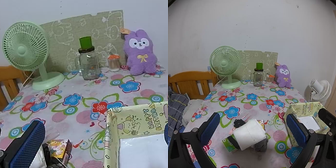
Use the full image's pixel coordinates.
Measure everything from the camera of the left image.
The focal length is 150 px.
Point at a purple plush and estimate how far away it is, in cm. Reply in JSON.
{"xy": [140, 53], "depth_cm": 62.1}
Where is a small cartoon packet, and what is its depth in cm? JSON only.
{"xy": [59, 149], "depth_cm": 29.9}
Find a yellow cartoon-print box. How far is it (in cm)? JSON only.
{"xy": [153, 115], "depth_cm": 29.0}
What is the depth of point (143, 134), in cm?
31.0
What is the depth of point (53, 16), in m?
0.68
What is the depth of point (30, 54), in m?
0.54
